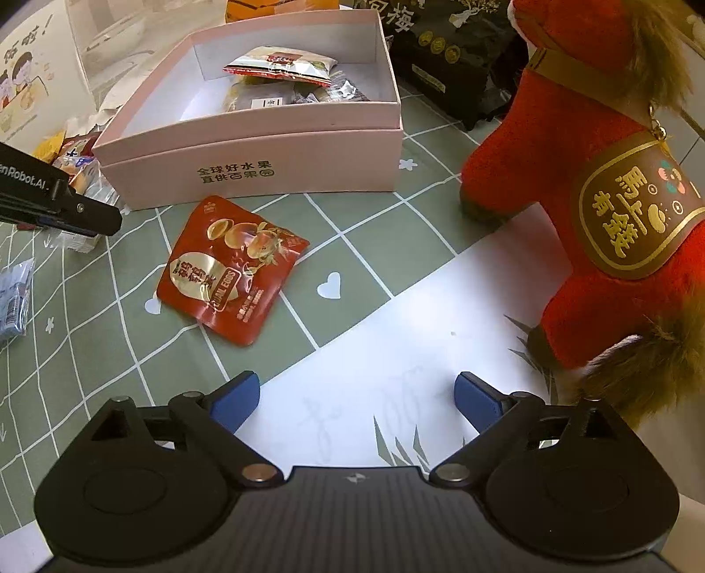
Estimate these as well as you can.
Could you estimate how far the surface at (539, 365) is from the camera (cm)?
approximately 15.6 cm
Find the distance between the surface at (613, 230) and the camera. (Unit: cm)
approximately 10.4 cm
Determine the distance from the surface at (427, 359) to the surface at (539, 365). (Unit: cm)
approximately 6.5 cm
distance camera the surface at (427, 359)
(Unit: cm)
approximately 15.8 cm
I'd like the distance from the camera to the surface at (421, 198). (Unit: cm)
approximately 20.0 cm
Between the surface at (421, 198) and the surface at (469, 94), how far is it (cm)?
approximately 10.3 cm
